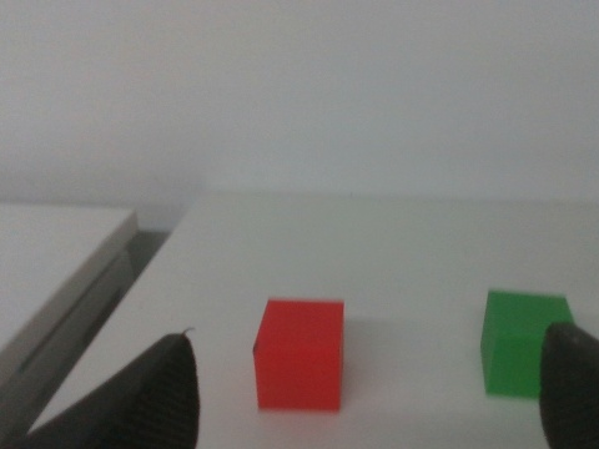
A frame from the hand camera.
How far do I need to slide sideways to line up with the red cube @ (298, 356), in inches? left 1.4
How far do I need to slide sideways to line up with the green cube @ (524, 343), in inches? right 4.3
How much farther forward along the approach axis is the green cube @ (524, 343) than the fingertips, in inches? 8.4
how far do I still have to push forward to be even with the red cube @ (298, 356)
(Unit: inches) 7.6
